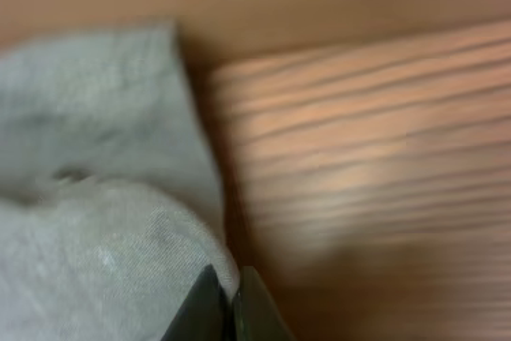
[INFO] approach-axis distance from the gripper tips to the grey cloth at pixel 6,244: 8.1 centimetres.
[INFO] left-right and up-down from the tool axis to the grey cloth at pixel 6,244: Left 9.7 centimetres; down 5.5 centimetres.
